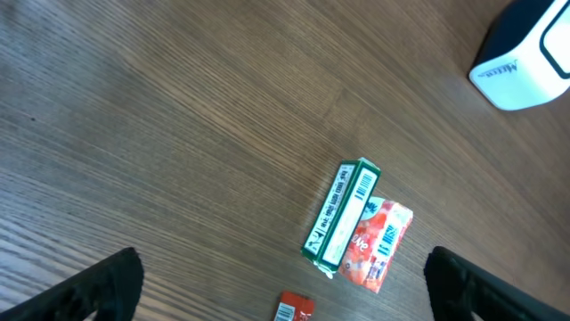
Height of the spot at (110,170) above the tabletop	0.0 cm
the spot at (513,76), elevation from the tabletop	4.1 cm
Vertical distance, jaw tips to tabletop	14.9 cm
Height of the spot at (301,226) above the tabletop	0.0 cm
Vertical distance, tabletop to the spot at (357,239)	3.7 cm
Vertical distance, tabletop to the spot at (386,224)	5.2 cm
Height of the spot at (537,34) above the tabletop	6.6 cm
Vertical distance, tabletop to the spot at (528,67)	5.6 cm
